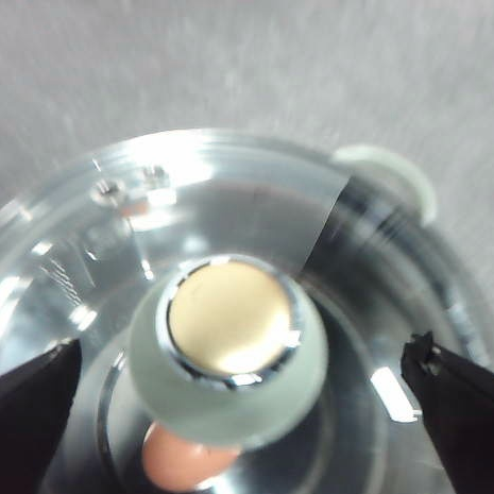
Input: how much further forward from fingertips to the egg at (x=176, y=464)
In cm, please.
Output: 6.9
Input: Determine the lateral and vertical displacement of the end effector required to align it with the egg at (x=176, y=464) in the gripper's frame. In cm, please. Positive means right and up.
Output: -3.3, -10.5
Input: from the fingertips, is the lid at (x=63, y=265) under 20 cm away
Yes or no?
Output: yes
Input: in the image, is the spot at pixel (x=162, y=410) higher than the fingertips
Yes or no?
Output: no
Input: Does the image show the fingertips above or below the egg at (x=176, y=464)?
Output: above
